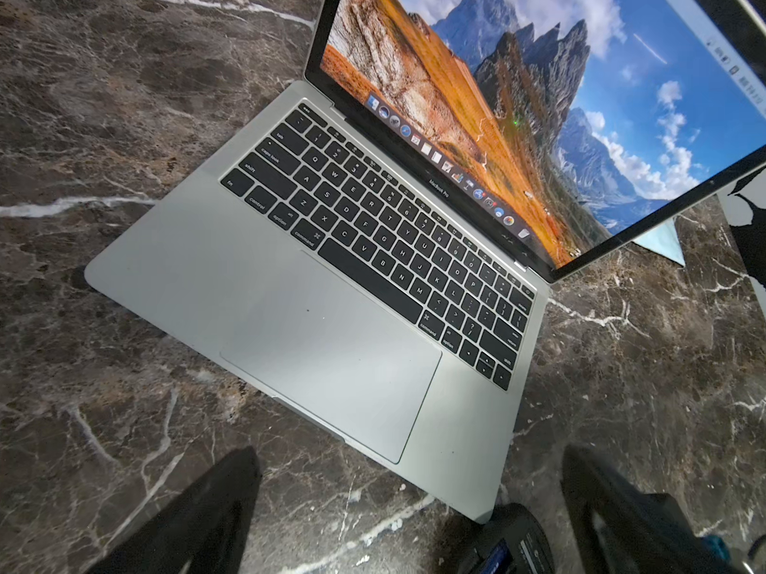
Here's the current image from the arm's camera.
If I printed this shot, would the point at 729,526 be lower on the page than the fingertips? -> Yep
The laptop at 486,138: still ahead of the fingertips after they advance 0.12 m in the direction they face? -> Yep
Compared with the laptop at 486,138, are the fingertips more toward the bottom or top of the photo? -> Bottom
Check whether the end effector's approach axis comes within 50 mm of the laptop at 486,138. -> Nope
